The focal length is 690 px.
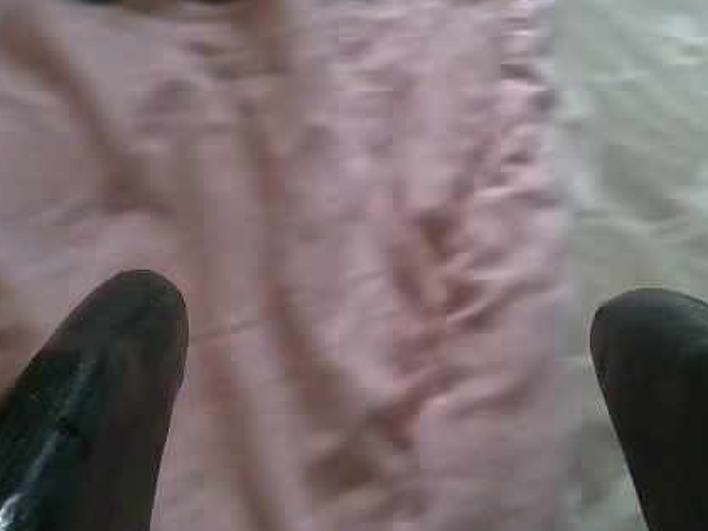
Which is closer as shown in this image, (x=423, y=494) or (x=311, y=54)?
(x=423, y=494)

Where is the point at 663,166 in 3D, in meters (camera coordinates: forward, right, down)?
(0.282, 0.128, -0.041)

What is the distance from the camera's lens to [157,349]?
8.7cm

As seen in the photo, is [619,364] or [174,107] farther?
[174,107]

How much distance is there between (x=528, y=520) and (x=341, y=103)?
0.15 metres

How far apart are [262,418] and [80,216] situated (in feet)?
0.28

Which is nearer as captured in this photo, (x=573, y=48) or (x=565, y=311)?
(x=565, y=311)

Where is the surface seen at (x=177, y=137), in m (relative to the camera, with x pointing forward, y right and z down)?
(0.230, -0.060, -0.043)

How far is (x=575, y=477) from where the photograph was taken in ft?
0.71

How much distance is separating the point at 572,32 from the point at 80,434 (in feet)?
1.04

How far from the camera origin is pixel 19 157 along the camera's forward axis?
211 millimetres

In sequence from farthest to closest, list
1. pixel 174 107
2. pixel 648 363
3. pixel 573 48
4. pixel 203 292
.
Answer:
pixel 573 48
pixel 174 107
pixel 203 292
pixel 648 363

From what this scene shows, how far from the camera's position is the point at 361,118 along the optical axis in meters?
0.24

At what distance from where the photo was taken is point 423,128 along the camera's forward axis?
0.24 m

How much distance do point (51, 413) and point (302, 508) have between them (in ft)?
0.46

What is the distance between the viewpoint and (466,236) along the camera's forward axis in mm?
224

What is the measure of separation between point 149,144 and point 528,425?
151 millimetres

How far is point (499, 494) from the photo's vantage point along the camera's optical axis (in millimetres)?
192

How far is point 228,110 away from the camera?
0.24m

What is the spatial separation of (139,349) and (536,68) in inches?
8.59

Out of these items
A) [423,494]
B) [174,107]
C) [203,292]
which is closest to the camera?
[423,494]

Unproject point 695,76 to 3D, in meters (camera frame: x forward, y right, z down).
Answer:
(0.311, 0.155, -0.086)

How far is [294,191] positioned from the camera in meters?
0.23
